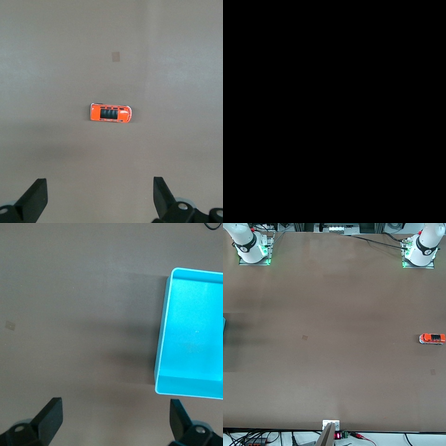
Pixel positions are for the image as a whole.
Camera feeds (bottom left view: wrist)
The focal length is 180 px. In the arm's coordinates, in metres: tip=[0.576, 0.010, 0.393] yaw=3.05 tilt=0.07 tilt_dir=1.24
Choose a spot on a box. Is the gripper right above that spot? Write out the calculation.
Box: pixel (197, 336)
Spot straight below the gripper: (127, 332)
Offset right in the image ≈ 0.213 m
Offset up in the image ≈ -0.014 m
Image right, in the arm's axes = (cos(yaw), sin(yaw)) = (cos(3.05), sin(3.05)) = (-0.996, 0.091)
Image up, in the arm's axes = (-sin(yaw), cos(yaw)) = (-0.091, -0.996)
Move = offset right * image right + offset up * image up = 0.213 * (-0.996, 0.091) + (-0.014) * (-0.091, -0.996) = (-0.211, 0.033) m
New position = tip + move = (0.576, 0.010) + (-0.211, 0.033) = (0.365, 0.043) m
Distance to move = sqrt((-0.211)^2 + 0.033^2) = 0.214 m
Lined up (within 0.02 m)? 0.214 >= 0.02, so no
